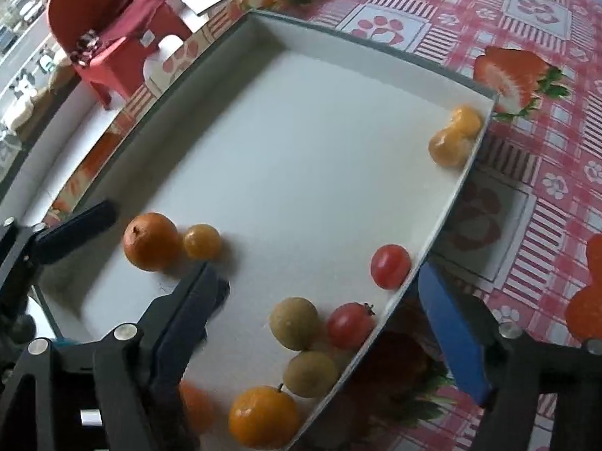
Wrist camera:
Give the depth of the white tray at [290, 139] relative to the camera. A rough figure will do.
Approx. 23 centimetres.
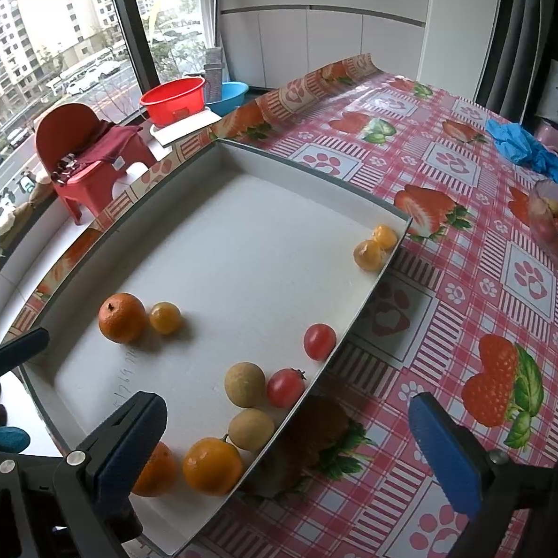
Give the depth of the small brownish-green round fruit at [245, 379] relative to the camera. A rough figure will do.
Approx. 17 centimetres.
